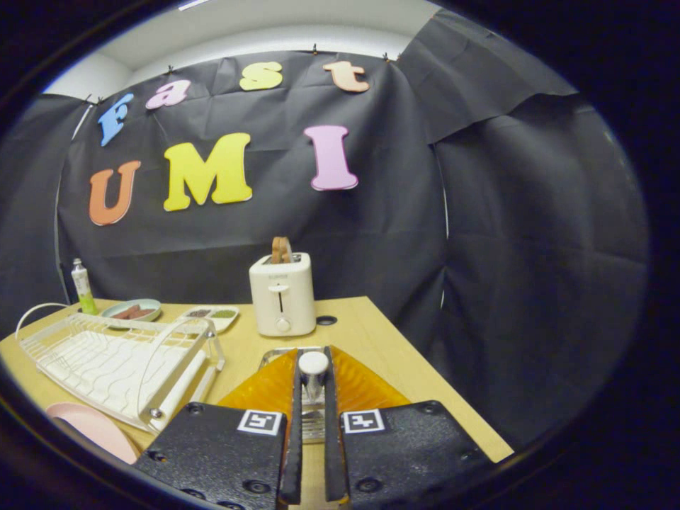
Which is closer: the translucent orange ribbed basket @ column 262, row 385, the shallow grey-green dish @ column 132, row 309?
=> the translucent orange ribbed basket
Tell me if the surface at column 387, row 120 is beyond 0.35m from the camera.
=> yes
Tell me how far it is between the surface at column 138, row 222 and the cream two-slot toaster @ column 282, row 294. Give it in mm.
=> 693mm
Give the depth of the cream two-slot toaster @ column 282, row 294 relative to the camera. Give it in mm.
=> 414mm
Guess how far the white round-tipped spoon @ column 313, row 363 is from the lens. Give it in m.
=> 0.103m
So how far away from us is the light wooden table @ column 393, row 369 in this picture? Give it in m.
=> 0.298m
